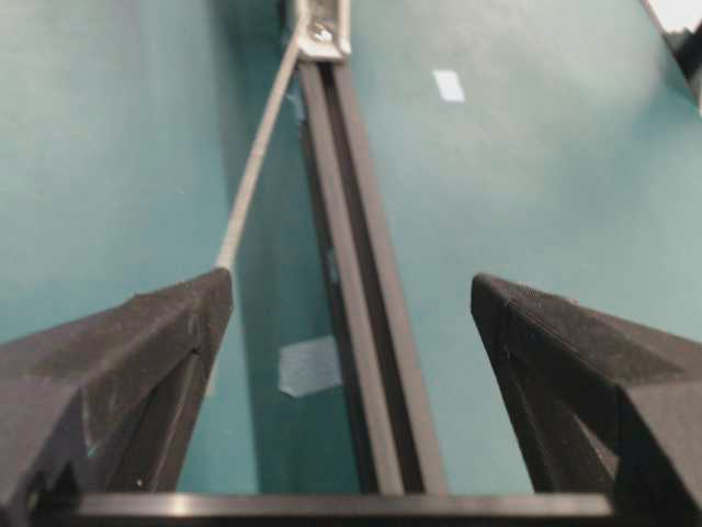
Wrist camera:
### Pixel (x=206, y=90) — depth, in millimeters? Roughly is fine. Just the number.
293

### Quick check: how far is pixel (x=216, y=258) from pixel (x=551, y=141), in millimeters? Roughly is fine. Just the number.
165

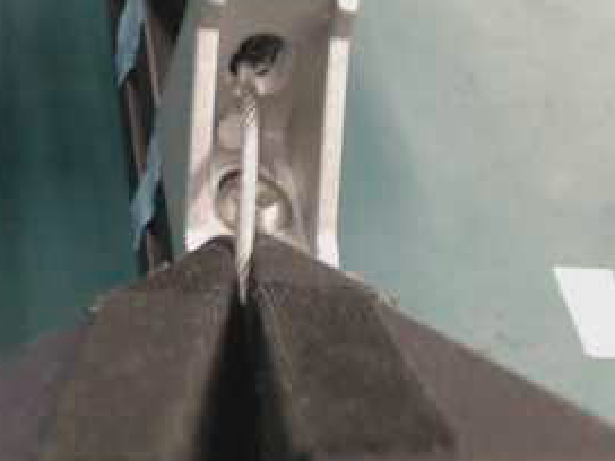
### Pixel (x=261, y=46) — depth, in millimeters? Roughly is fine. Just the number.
178

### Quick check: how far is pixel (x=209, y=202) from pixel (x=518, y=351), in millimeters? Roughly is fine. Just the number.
71

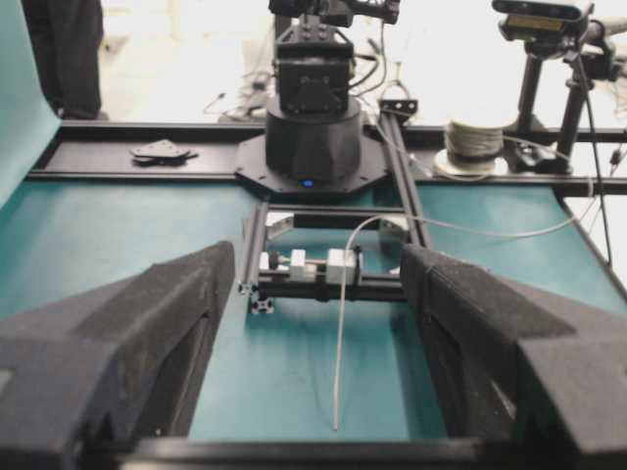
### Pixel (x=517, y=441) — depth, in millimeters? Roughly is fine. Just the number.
99

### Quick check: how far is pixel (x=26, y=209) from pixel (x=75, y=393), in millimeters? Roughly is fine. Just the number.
723

